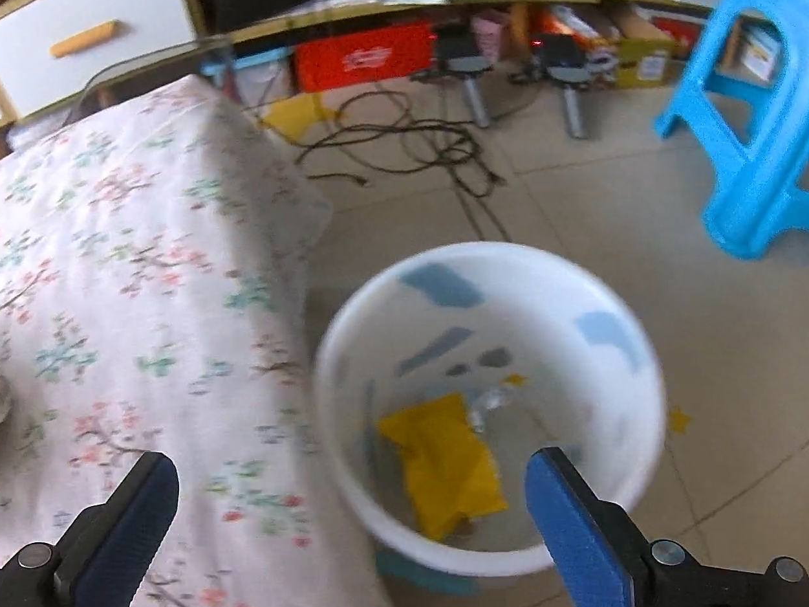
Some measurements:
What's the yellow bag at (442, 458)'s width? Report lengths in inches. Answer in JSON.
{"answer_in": 2.8}

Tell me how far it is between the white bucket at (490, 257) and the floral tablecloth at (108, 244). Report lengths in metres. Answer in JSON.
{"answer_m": 0.279}

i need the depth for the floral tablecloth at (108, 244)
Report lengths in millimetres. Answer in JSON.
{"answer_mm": 304}

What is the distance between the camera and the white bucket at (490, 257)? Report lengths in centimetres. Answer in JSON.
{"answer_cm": 29.3}

